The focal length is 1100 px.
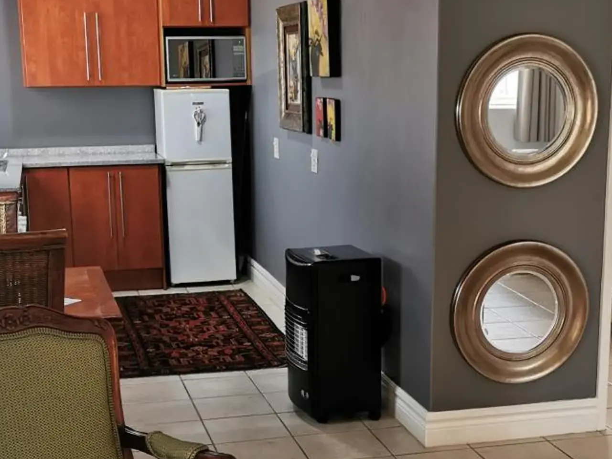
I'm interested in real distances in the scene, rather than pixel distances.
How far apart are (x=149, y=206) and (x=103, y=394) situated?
4944mm

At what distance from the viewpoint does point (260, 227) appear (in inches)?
298

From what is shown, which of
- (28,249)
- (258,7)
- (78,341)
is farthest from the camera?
(258,7)

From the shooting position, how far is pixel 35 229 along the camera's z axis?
7640 mm

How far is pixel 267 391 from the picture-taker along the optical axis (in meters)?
5.19

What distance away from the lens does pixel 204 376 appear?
5504 mm

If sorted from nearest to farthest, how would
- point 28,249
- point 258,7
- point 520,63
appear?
point 28,249
point 520,63
point 258,7

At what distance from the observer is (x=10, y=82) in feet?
25.5

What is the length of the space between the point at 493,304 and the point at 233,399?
1372mm

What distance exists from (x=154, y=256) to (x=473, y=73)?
3898 millimetres

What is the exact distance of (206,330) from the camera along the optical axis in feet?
21.0

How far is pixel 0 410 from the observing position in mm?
2552

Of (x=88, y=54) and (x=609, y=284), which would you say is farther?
(x=88, y=54)

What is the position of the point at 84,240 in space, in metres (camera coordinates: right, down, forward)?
(-1.50, 0.08, 7.48)

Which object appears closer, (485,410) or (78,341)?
(78,341)

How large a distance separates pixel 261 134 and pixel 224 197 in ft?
1.68

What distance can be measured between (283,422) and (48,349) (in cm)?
222

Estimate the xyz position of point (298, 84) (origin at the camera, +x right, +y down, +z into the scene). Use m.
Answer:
(-0.04, -0.80, 6.14)

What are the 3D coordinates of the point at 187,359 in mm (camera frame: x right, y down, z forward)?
(-628, 690, 5785)

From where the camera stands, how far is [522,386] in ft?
14.6

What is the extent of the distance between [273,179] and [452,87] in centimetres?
302

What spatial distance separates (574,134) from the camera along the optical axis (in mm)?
4334

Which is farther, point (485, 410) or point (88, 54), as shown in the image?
point (88, 54)
